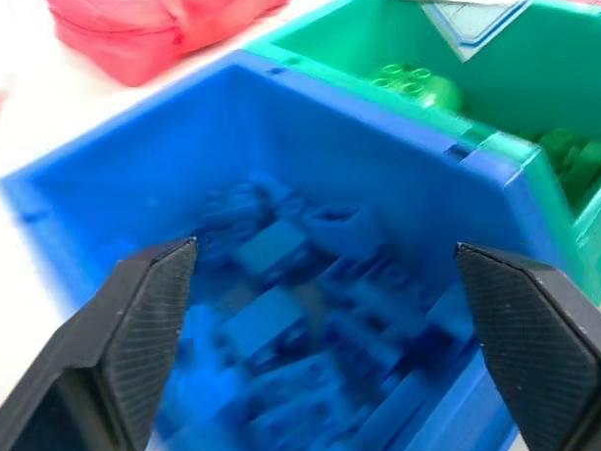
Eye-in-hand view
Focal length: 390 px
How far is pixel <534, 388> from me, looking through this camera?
about 0.068 m
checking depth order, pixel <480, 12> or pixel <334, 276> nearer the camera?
pixel <334, 276>
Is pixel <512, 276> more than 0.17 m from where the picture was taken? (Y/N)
N
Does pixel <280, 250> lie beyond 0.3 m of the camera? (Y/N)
N
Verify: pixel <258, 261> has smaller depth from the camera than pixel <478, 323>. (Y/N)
N
